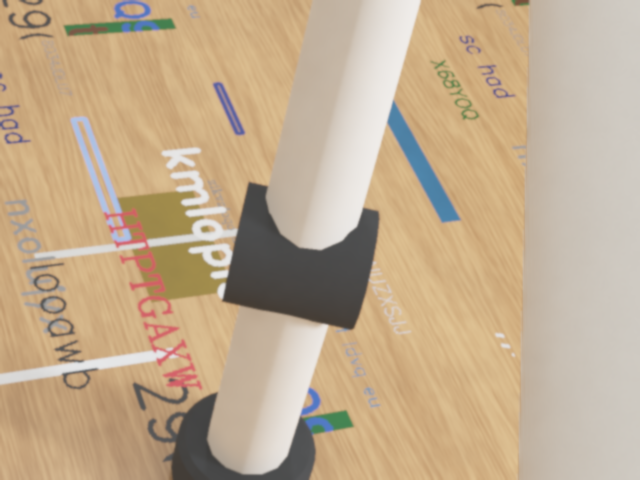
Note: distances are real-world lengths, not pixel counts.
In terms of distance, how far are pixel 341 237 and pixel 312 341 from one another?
0.071 metres

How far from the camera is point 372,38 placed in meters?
0.641

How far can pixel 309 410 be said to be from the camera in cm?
90.4

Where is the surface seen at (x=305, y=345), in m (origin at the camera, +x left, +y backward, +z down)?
(0.007, -0.745, 0.053)

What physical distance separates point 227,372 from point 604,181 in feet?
1.815

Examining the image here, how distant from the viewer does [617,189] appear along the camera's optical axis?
0.241 m

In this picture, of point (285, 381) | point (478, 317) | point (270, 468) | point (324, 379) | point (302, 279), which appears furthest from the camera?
point (478, 317)

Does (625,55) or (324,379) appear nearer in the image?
(625,55)

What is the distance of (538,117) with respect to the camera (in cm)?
26.4

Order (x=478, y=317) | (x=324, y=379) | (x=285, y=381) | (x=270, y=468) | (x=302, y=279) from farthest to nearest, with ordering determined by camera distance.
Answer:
1. (x=478, y=317)
2. (x=324, y=379)
3. (x=270, y=468)
4. (x=285, y=381)
5. (x=302, y=279)

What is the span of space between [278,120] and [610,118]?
2.765ft

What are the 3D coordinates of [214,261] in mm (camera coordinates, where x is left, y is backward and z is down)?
(70, -974, 14)

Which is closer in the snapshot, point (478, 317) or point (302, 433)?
point (302, 433)

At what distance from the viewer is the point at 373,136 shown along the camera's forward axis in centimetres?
67.4

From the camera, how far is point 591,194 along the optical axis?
24.4 cm

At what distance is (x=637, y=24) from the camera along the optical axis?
0.837 ft

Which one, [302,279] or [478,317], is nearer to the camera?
[302,279]

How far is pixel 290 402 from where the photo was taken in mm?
780

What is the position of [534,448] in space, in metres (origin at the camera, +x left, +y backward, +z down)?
(-0.034, -0.234, 0.033)

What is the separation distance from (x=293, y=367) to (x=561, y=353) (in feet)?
1.723

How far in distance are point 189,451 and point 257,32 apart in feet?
1.419

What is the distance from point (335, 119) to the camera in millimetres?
662

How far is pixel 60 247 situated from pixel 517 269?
31.4cm
